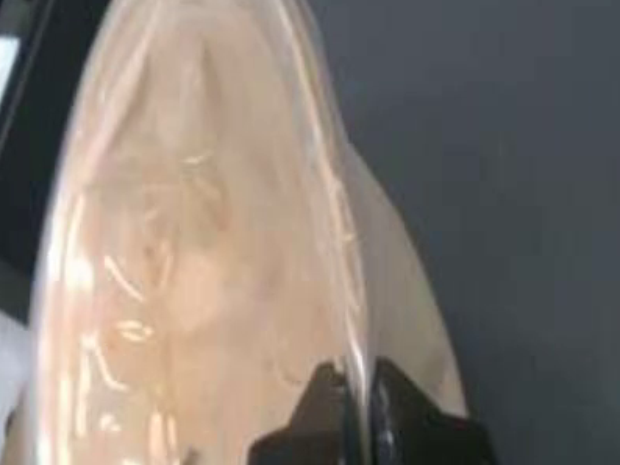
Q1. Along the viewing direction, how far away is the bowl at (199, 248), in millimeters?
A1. It's about 228 mm away.

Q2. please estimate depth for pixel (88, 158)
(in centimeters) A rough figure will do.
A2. 25 cm from the camera.

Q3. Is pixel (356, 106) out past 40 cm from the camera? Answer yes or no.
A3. no

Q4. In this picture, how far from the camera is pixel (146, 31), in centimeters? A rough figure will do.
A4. It's about 23 cm away.

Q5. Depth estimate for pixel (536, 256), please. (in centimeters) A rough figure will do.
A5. Roughly 19 cm from the viewpoint.

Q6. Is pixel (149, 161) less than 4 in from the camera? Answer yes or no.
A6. no

